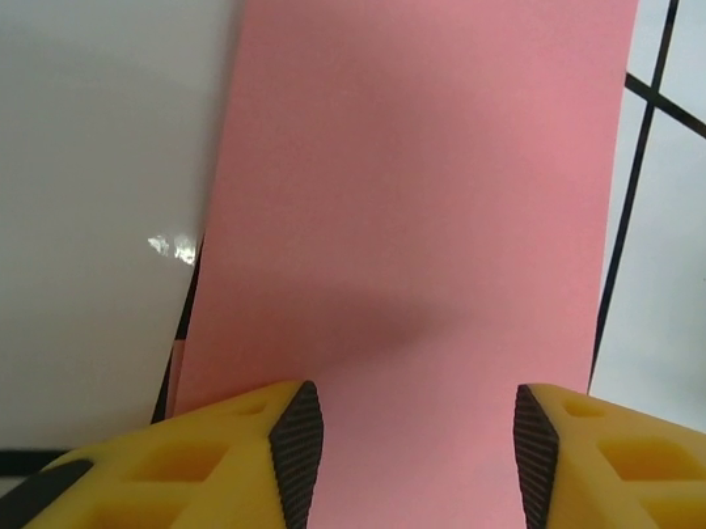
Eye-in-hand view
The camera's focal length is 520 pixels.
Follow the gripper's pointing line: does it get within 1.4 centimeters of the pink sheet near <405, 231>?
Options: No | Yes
No
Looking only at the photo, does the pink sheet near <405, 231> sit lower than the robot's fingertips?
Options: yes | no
no
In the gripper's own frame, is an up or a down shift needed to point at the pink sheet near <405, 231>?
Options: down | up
up
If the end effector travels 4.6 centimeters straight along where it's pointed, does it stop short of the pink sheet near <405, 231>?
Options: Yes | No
No
